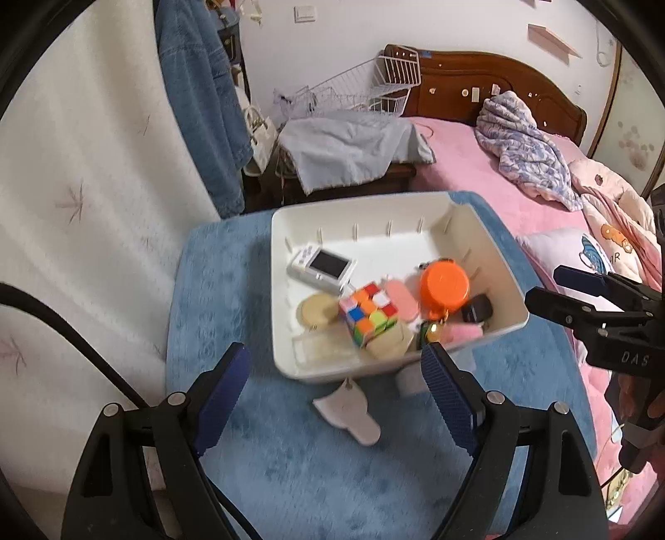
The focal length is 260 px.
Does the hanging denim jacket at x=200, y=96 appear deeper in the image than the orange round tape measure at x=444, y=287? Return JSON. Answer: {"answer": true}
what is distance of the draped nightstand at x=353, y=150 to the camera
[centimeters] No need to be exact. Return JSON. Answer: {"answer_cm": 81}
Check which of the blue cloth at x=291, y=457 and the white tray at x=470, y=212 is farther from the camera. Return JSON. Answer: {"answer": "white tray"}
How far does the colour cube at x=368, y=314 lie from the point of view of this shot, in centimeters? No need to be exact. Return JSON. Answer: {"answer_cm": 29}
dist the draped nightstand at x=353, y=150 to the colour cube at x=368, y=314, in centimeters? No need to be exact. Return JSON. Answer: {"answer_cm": 71}
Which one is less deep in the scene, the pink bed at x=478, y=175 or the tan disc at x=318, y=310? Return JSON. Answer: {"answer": "tan disc"}
